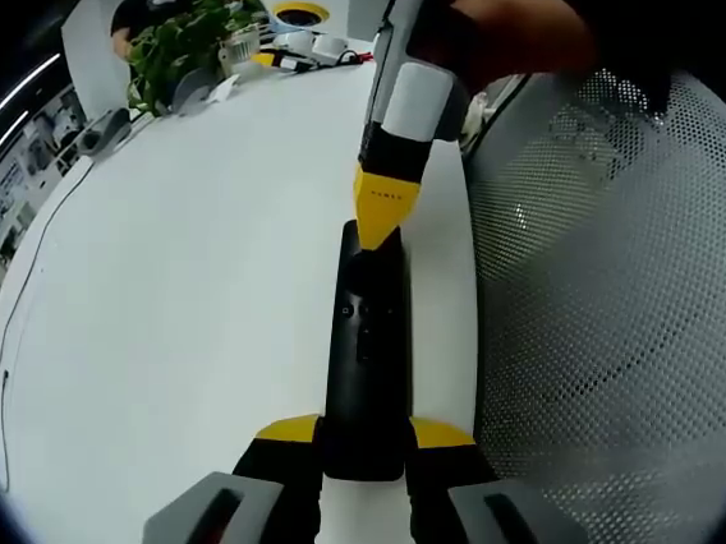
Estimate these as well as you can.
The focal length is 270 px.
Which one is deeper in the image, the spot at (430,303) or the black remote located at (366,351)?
The spot at (430,303) lies farther out.
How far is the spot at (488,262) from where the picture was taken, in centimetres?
Around 17.3 centimetres.
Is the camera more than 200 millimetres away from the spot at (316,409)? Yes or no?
No
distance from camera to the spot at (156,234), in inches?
It's 7.7 inches away.
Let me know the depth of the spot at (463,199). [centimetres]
That's 20.3 centimetres.
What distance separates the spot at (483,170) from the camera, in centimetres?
Close to 20.8 centimetres.
